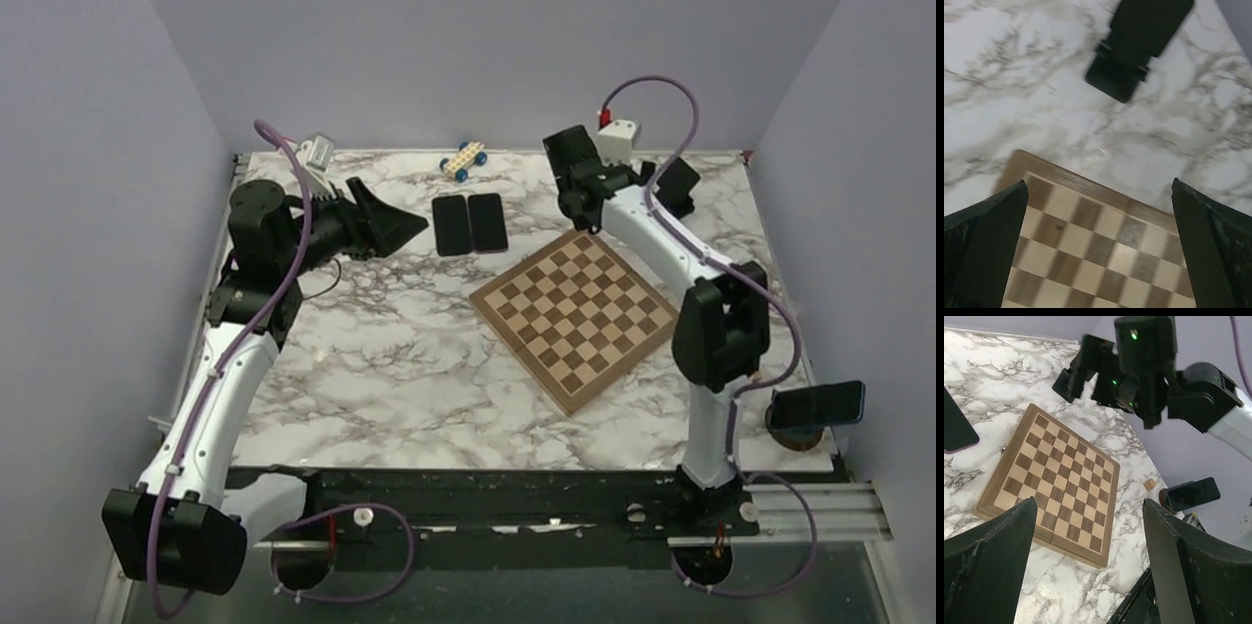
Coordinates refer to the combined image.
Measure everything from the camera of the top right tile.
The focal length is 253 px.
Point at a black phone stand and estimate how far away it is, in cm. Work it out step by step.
Position in the image: (1138, 38)
Opposite edges: (1110, 22), (1160, 54)
Span in the image = sqrt((1160 - 1110)^2 + (54 - 22)^2) = 59 px
Actual span ≈ 6.4 cm
Distance = focal length * actual span / span in the image = 253 * 6.4 / 59 = 27.4 cm
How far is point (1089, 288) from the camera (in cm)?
27.0
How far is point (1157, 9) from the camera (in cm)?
24.9
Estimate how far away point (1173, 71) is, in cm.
36.7
